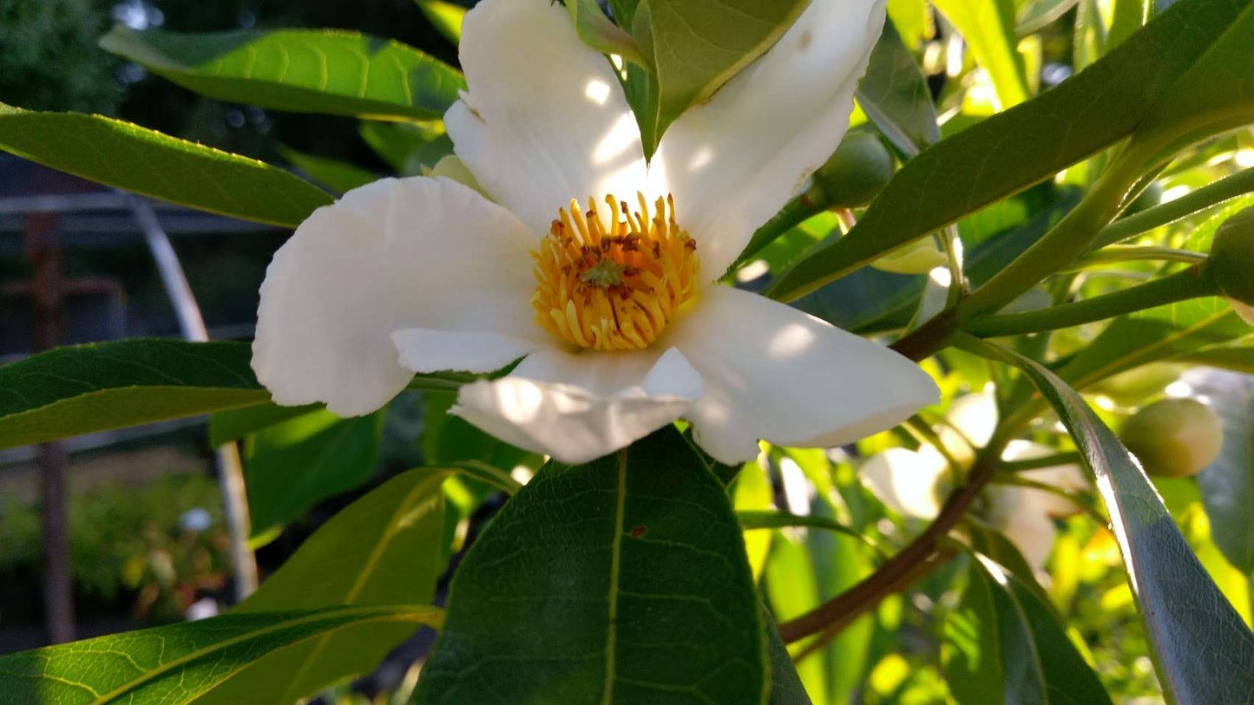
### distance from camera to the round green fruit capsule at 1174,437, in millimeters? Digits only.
196

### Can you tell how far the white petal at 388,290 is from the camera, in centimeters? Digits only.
15.4

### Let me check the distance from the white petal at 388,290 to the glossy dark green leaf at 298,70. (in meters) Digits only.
0.072

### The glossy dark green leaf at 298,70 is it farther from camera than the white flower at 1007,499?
Nope.

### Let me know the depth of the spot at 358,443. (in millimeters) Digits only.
270

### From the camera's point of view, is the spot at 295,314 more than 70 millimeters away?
Yep.

